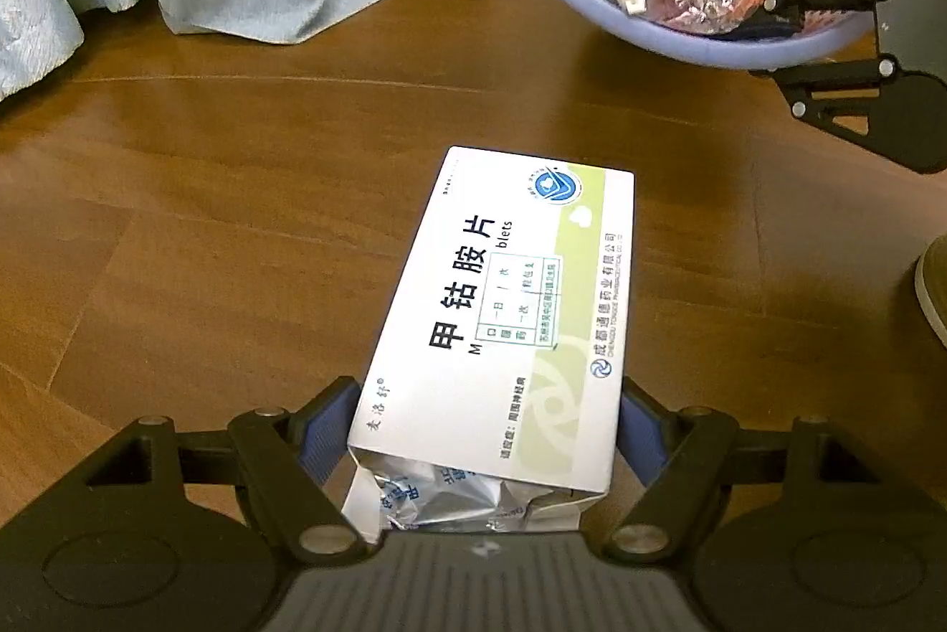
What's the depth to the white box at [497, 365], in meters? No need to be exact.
0.13 m
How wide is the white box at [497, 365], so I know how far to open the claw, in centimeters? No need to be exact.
6 cm
